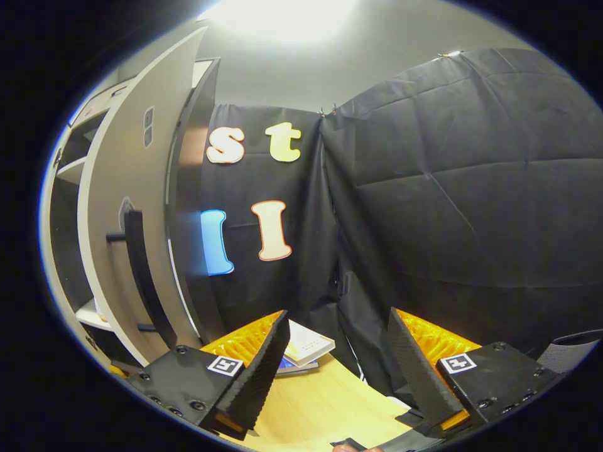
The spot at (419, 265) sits 53.8 cm from the camera.
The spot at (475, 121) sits 31.0 cm from the camera.
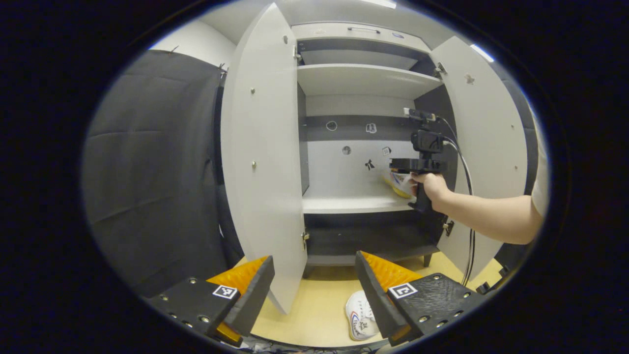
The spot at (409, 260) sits 48.7 cm from the camera.
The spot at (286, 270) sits 26.4 cm from the camera.
